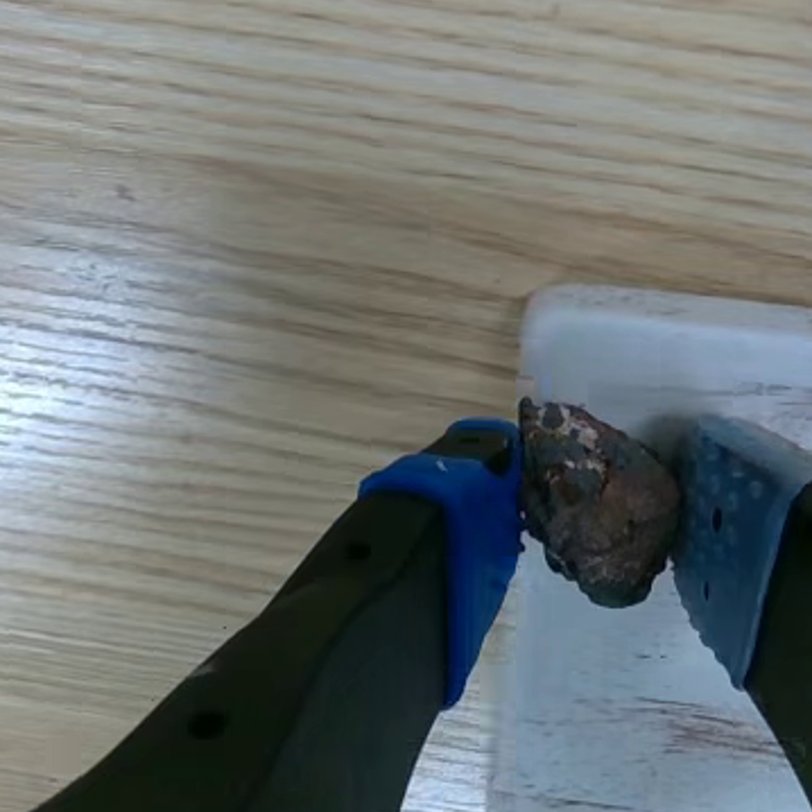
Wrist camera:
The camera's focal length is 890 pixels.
Would the mineral be right of centre in a horizontally flipped copy of this image?
[A] yes [B] no
[B] no
A crop window starts centred on the image; to move it farther from the mineral, should it slide left or right?
[A] right [B] left
[B] left
